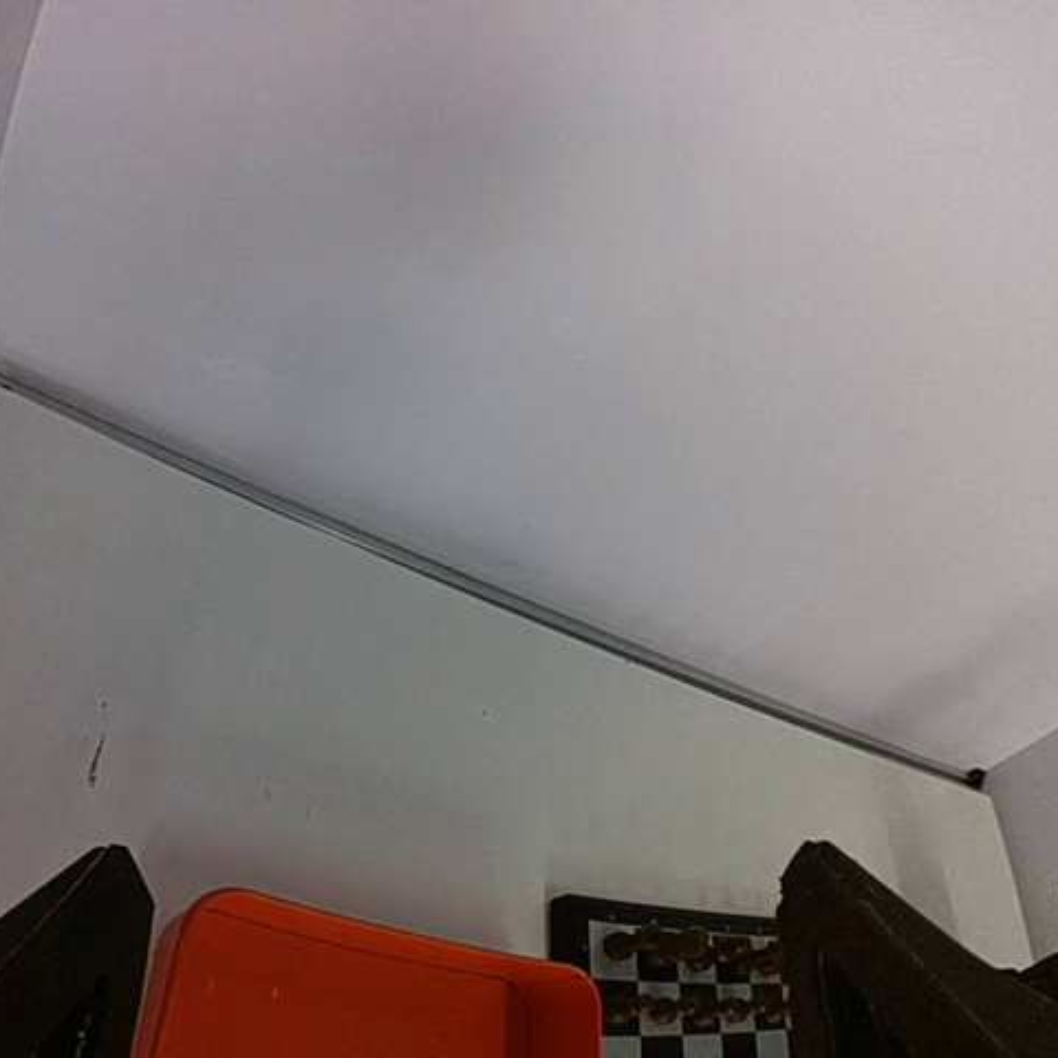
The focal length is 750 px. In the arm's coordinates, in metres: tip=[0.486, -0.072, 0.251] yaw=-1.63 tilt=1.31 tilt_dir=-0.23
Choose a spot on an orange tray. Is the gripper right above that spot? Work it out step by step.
Orange tray: pixel (258, 975)
Going straight down, the gripper lands at: (163, 1019)
Gap right in the picture ~ 0.046 m
Gap up in the picture ~ 0.035 m
Picture right, in the arm's axes = (cos(yaw), sin(yaw)) = (cos(-1.63), sin(-1.63)) = (-0.059, -0.998)
Picture up, in the arm's axes = (-sin(yaw), cos(yaw)) = (0.998, -0.059)
Move = gap right * picture right + gap up * picture up = 0.046 * (-0.059, -0.998) + 0.035 * (0.998, -0.059) = (0.032, -0.048) m
Target = tip + move = (0.486, -0.072) + (0.032, -0.048) = (0.518, -0.120) m
Distance to move = sqrt(0.032**2 + (-0.048)**2) = 0.058 m
Lined up (within 0.02 m)? 0.058 >= 0.02, so no
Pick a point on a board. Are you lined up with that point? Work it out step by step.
Board: pixel (583, 920)
Going straight down, the gripper lands at: (163, 1019)
Gap right in the picture ~ 0.212 m
Gap up in the picture ~ 0.085 m
Picture right, in the arm's axes = (cos(yaw), sin(yaw)) = (cos(-1.63), sin(-1.63)) = (-0.059, -0.998)
Picture up, in the arm's axes = (-sin(yaw), cos(yaw)) = (0.998, -0.059)
Move = gap right * picture right + gap up * picture up = 0.212 * (-0.059, -0.998) + 0.085 * (0.998, -0.059) = (0.072, -0.217) m
Target = tip + move = (0.486, -0.072) + (0.072, -0.217) = (0.558, -0.289) m
Distance to move = sqrt(0.072**2 + (-0.217)**2) = 0.229 m
Lined up (within 0.02 m)? 0.229 >= 0.02, so no
